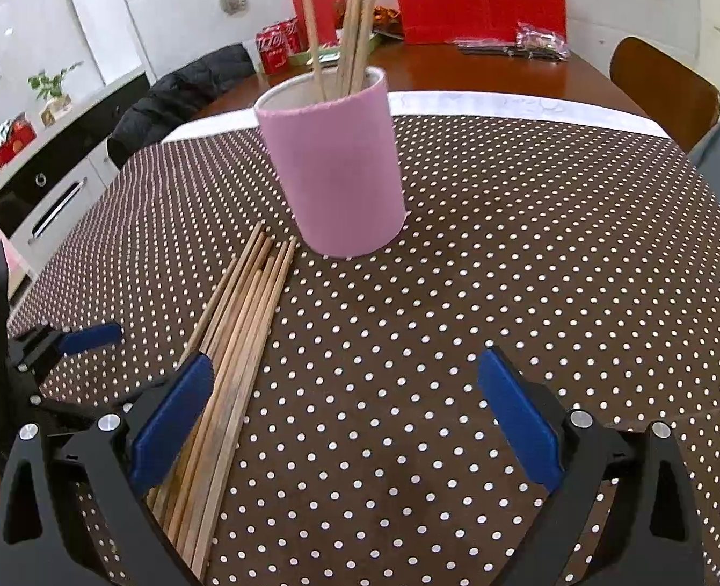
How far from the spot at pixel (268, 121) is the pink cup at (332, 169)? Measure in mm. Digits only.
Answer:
44
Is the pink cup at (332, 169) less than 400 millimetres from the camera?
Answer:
Yep
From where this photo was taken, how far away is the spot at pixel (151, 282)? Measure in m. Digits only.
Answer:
0.251
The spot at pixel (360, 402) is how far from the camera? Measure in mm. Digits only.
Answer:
166
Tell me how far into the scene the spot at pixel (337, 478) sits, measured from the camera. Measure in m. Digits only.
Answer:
0.143
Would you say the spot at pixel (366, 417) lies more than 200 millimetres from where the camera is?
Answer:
Nope
